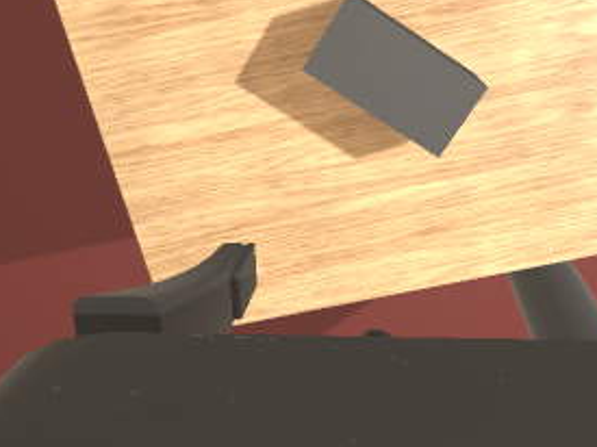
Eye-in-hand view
Q: Which of these is closer to the viewer: the surface at [298, 170] or the block @ [394, 74]?
A: block @ [394, 74]
Q: The surface at [11, 155] — depth? [centimetres] Number only.
A: 134.2
Q: Is the surface at [591, 189] nearer the camera than the surface at [491, 298], or is it the reverse?
A: surface at [591, 189]
Q: Between the surface at [161, 350] and the surface at [580, 196], which is at greater depth?
A: surface at [580, 196]
Q: What depth does the camera see the surface at [283, 276] at? [centimetres] Number only.
A: 50.0
Q: Using depth, how far is the surface at [11, 155] from the block @ [394, 74]? [centimetres] Number only.
A: 114.9
Q: Compute the norm of the vector from the surface at [161, 350] to the surface at [283, 276]. [centimetres] Number only.
A: 42.1
